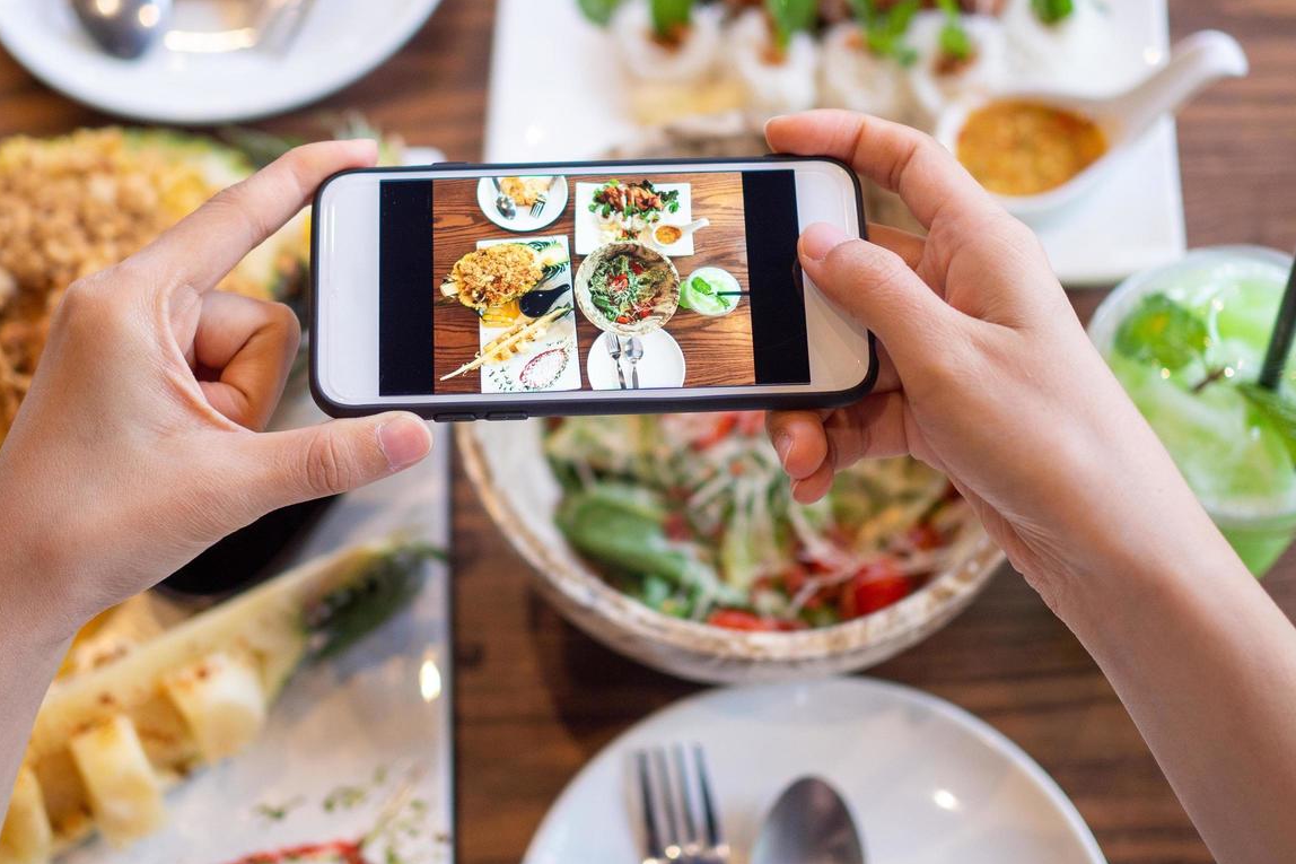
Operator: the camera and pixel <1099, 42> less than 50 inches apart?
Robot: yes
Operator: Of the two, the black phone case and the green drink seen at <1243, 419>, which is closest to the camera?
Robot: The nearer one is the black phone case.
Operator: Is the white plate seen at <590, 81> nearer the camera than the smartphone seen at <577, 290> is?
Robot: no
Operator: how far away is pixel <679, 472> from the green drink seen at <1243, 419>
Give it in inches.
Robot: ~7.3 inches
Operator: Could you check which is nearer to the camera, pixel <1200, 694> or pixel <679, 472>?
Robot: The closer one is pixel <1200, 694>.
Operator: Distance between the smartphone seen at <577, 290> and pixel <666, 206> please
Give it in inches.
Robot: approx 1.4 inches
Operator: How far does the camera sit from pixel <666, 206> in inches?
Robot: Somewhere near 16.1 inches.
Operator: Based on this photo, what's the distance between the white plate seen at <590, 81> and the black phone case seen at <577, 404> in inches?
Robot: roughly 10.1 inches
